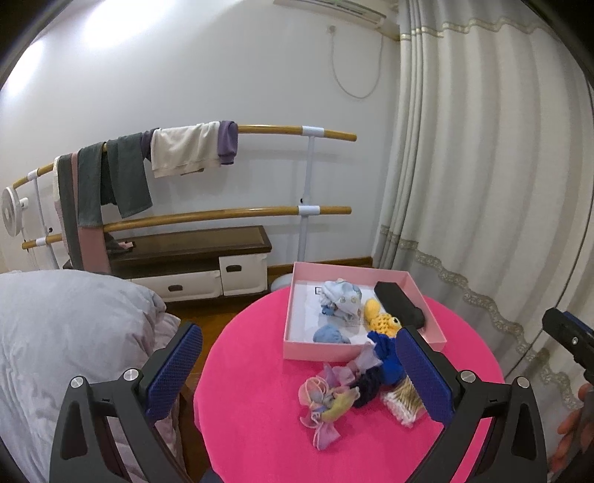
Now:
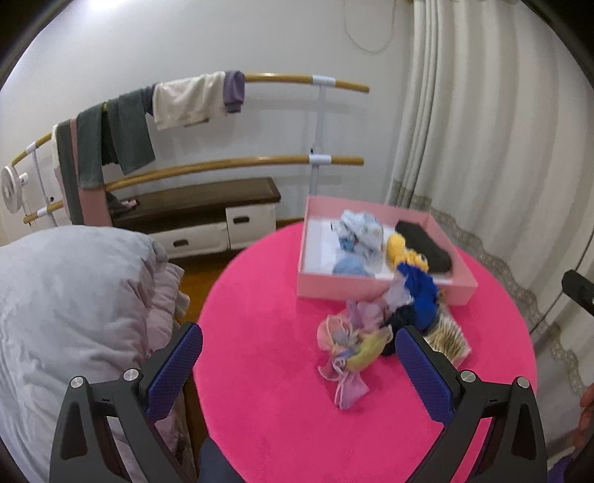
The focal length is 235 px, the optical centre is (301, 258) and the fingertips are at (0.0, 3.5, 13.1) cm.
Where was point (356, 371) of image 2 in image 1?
[329, 422]
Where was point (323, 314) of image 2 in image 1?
[304, 375]
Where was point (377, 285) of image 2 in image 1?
[350, 351]
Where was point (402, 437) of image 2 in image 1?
[370, 473]
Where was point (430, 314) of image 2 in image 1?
[397, 372]
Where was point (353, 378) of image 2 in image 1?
[327, 426]
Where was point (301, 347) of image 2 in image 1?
[285, 401]
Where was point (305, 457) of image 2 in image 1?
out of view
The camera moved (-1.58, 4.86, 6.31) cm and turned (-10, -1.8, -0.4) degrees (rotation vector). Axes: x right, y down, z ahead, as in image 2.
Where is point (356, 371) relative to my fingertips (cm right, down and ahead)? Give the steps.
Match in image 1: (329, 422)
Lens distortion: large, but it has little effect on this depth
With the camera's turn undone = (329, 422) rotated by (10, 1.8, 0.4) degrees = (333, 368)
Disparity in x = 333 - 356 = -23 px
Pixels from centre = 333 - 301 = 32 px
Depth = (focal length × move right - pixels from centre × move ahead) / disparity = (235 × (-1.58) - 32 × 6.31) / (-23) = (-371.3 - 201.92) / (-23) = -573.22 / (-23) = 24.9 cm
Right of the camera ≈ 6.5 cm
Down from the camera ≈ 13.3 cm
Offset = (right, down, depth) - fingertips = (6.5, 13.3, 24.9) - (0.0, 3.5, 13.1) = (6.5, 9.8, 11.8) cm
If I closed now, would that point be between the fingertips? no
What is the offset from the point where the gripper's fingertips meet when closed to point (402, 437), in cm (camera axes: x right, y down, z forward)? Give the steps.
Match in image 1: (370, 473)
Lens distortion: too large to triangulate
Depth ≈ 20.9 cm
Right of the camera ≈ 12.6 cm
Down from the camera ≈ 22.3 cm
Offset = (right, down, depth) - fingertips = (12.6, 22.3, 20.9) - (0.0, 3.5, 13.1) = (12.6, 18.8, 7.8) cm
If I closed now, would that point be between the fingertips? no
